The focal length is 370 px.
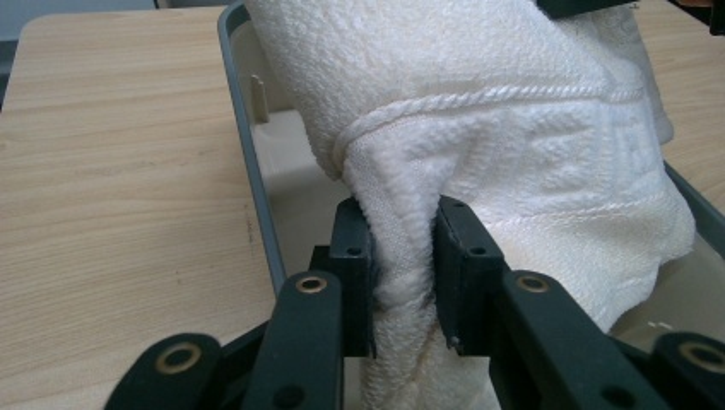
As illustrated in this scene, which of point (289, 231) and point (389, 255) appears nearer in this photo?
point (389, 255)

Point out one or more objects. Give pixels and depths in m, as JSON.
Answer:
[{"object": "white towel", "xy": [515, 128], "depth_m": 0.109}]

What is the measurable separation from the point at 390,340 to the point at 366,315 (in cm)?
1.6

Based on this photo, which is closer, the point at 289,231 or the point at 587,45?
the point at 587,45

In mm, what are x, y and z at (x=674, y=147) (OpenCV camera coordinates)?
(289, -53, 341)

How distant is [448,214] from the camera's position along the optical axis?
92mm

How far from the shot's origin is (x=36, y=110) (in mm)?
273

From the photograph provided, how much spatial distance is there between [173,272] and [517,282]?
0.658 ft

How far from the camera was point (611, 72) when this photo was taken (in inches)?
5.74

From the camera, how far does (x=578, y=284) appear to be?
0.11 metres

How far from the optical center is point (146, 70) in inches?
12.40

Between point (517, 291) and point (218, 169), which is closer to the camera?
point (517, 291)

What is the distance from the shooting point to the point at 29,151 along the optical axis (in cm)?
25.1

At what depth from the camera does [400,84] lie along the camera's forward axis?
9.1cm

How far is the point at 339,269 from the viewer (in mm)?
77

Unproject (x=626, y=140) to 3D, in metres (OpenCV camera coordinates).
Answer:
(0.095, -0.023, 0.132)

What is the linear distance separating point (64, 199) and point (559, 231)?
0.910 feet

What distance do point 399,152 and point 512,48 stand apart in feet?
0.17
